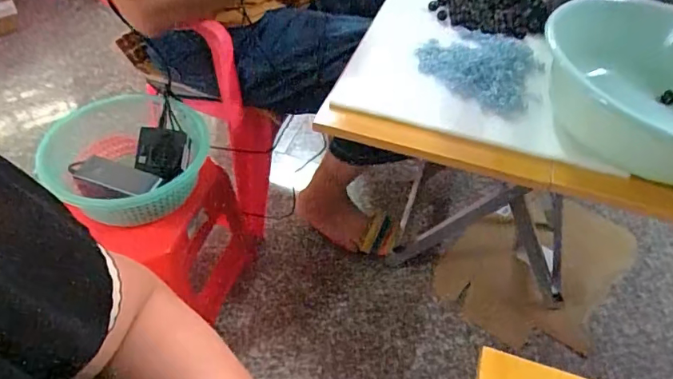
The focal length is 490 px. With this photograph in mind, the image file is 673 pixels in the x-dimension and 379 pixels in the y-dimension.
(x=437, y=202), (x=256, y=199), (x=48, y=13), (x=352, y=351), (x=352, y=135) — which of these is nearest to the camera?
(x=352, y=135)

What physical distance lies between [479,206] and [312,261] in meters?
0.39

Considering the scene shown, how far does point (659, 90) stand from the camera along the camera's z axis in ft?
2.29

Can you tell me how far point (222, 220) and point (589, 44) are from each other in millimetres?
749

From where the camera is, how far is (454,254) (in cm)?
112.1

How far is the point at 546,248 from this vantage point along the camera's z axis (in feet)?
3.57

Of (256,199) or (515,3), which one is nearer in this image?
(515,3)

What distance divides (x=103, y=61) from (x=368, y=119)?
1359mm

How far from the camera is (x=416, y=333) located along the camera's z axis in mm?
974

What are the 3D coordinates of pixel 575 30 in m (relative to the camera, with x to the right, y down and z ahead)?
(0.325, -0.216, 0.665)

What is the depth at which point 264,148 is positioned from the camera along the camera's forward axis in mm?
975

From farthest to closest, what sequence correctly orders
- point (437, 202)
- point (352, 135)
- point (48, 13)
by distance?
point (48, 13) → point (437, 202) → point (352, 135)

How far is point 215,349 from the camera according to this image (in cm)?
32.7

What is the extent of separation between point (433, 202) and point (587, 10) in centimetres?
63.4

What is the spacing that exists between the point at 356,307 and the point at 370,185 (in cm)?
34.7

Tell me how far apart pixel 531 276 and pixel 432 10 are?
58.4cm

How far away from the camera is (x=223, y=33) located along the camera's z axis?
0.80m

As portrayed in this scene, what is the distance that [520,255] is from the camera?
109.3 cm

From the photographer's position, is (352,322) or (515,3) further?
(352,322)

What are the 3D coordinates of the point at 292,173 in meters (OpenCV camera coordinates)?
(-0.124, -0.043, 1.362)

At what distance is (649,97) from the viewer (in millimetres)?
709

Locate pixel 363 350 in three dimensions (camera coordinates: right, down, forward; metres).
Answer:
(0.052, 0.311, 0.945)

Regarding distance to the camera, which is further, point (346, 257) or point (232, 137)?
point (346, 257)
